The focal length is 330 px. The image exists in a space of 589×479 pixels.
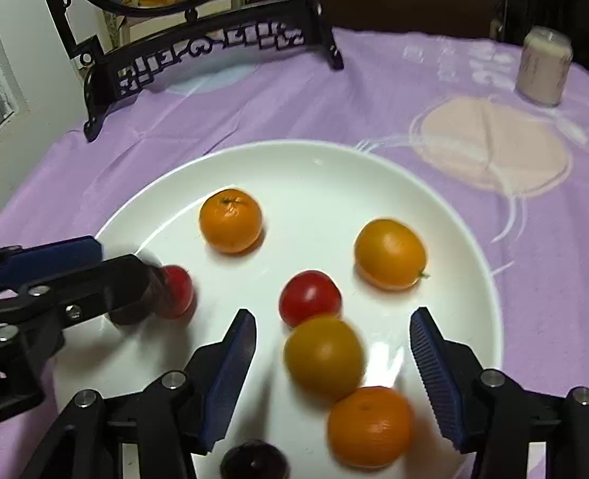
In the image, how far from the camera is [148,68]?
421 mm

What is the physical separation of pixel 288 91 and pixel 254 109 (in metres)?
0.054

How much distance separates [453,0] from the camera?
728 mm

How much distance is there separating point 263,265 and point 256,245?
0.018 meters

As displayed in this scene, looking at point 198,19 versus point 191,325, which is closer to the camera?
point 191,325

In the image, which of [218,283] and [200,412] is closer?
[200,412]

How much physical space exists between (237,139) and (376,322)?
22.2cm

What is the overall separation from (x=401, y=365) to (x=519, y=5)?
1.056 metres

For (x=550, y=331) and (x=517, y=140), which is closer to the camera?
(x=550, y=331)

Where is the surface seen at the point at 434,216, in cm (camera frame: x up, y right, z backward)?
(1.3, 8.1, -17.8)

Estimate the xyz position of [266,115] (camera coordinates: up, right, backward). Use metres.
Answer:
(0.131, -0.033, -0.334)

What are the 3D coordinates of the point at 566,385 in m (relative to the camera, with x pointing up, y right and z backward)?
(-0.084, 0.147, -0.122)

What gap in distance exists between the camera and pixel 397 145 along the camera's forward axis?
0.271 meters

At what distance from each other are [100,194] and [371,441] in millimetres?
322

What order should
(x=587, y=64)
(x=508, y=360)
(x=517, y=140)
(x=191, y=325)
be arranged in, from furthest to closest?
(x=587, y=64)
(x=517, y=140)
(x=191, y=325)
(x=508, y=360)

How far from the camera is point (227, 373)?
88 millimetres

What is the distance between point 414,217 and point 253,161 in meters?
0.124

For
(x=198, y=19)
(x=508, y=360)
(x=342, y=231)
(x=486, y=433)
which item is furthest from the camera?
(x=198, y=19)

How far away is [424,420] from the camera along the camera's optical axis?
0.128 meters

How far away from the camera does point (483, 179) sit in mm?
228

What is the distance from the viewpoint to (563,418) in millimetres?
53

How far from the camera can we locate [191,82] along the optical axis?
0.453 m

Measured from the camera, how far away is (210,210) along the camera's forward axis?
195mm
